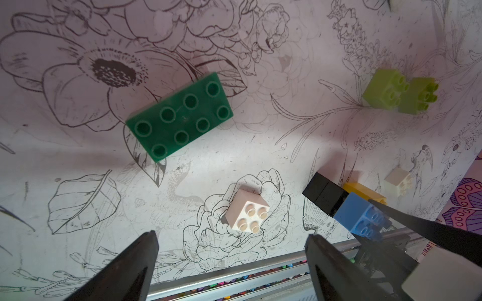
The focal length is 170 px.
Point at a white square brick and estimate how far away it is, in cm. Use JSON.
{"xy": [246, 213], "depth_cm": 15.8}
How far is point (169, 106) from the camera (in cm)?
10.1
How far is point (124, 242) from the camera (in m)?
0.15
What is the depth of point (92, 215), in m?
0.13
